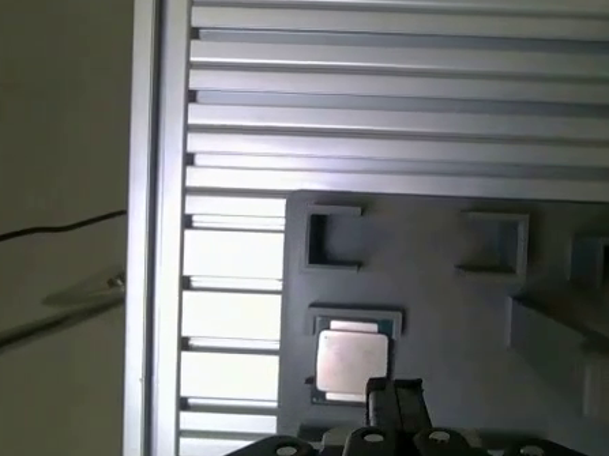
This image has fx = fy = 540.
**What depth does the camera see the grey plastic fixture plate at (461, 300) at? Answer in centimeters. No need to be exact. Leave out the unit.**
34

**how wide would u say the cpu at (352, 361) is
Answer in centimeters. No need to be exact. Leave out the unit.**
4

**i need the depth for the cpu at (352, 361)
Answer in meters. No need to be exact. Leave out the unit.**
0.33

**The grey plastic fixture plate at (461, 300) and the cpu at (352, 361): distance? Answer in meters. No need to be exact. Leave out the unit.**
0.08

